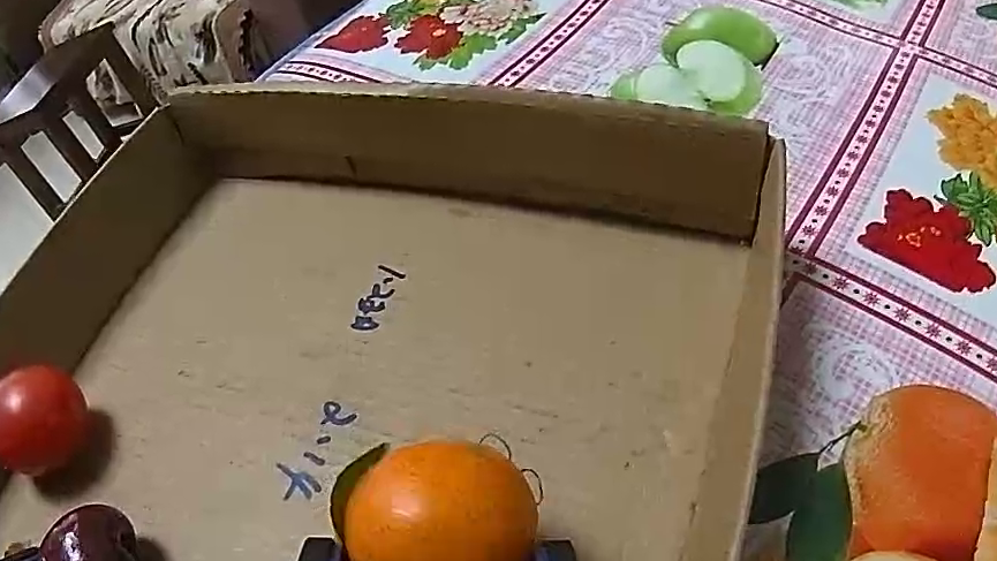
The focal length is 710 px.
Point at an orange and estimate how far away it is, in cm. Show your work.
Position in the image: (440, 524)
Endpoints: (341, 545), (538, 515)
Size in pixels = √((538 - 341)² + (545 - 515)²) = 199 px
Actual size ≈ 3.4 cm
Distance = focal length × actual size / size in pixels = 710 × 3.4 / 199 = 12.1 cm
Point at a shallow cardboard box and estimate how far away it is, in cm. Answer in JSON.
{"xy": [469, 121], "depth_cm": 18.8}
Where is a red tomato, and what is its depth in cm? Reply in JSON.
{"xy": [34, 418], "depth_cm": 17.5}
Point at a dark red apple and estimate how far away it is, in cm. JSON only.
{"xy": [85, 547], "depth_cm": 14.8}
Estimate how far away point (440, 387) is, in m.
0.174
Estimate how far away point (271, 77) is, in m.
0.303
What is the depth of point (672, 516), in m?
0.142
